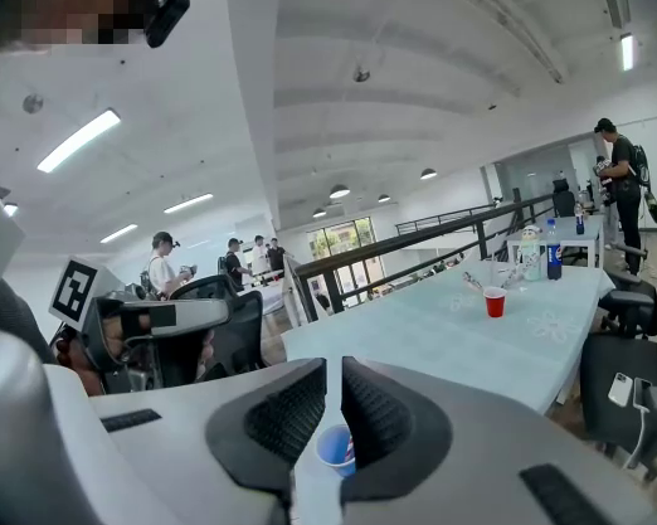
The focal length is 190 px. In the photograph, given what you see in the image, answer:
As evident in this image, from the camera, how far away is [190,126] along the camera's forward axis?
8.154ft

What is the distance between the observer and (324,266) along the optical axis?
108.1 centimetres

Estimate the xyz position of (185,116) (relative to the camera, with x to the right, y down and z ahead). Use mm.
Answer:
(-2333, -2352, 2221)

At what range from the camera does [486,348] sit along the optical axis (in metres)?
0.387

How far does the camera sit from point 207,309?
0.160 metres

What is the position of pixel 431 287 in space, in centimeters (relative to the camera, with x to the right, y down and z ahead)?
(52.1, 12.9, 89.5)

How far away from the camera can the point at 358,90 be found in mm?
2782

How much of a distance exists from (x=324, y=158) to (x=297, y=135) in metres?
1.276

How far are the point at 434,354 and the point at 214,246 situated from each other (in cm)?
620.3

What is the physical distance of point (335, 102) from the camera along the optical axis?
10.005 feet

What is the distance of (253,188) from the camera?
17.445ft

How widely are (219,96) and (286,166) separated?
2.810 metres

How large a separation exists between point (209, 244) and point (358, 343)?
6049 mm

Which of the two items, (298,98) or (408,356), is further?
(298,98)

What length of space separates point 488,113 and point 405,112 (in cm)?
246.3

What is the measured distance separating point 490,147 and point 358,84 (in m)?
4.113

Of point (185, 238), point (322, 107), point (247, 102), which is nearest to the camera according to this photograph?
point (247, 102)

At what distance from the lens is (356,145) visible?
15.360ft

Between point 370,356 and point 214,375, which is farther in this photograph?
point 214,375

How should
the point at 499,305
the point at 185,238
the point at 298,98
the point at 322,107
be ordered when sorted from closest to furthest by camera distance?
the point at 499,305
the point at 298,98
the point at 322,107
the point at 185,238

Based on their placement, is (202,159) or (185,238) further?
(185,238)

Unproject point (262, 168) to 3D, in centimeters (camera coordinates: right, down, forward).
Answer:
(-82.2, -116.5, 215.7)

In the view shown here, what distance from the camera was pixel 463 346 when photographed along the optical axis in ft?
1.411
